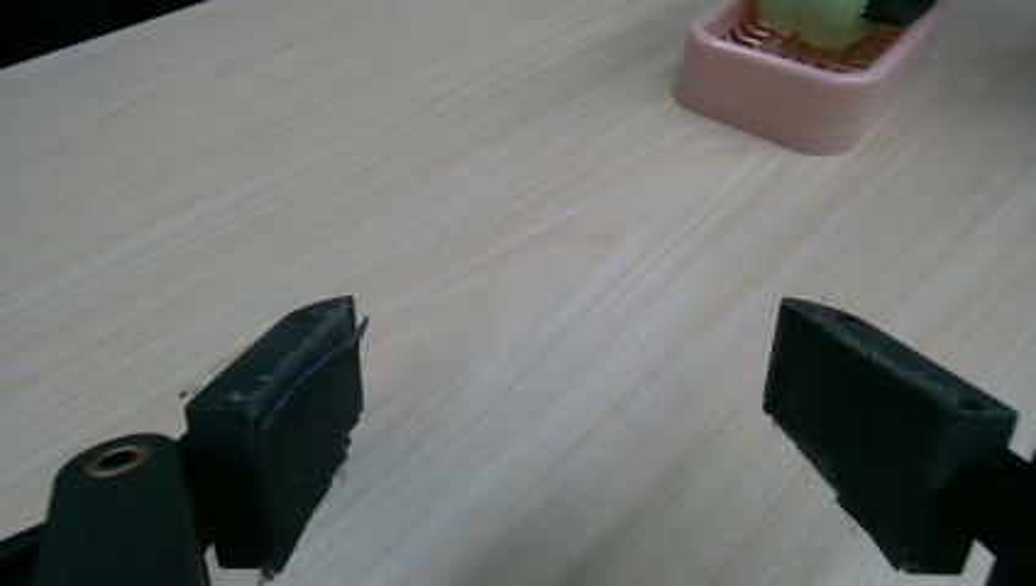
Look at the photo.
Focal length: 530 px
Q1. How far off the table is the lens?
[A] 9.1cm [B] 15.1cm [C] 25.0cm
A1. B

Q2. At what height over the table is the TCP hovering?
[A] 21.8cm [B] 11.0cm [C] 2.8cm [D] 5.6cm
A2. D

